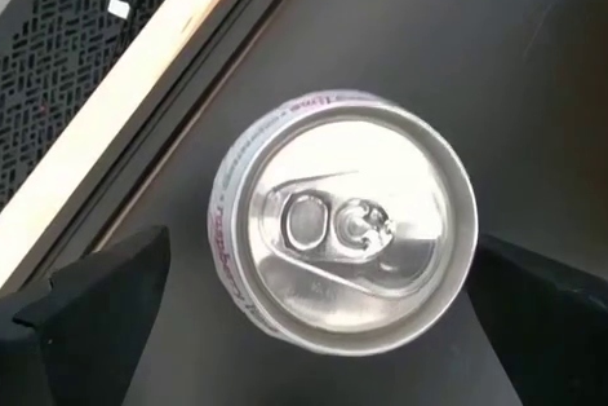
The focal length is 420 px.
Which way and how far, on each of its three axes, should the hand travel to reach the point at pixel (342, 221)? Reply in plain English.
It's 0.006 m to the right, 0.009 m up and 0.002 m back.

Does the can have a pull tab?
Yes, there is a pull tab on its lid.

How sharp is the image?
The image is somewhat soft and slightly blurry.

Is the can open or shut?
Shut

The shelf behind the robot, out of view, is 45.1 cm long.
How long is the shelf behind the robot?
45.1 cm

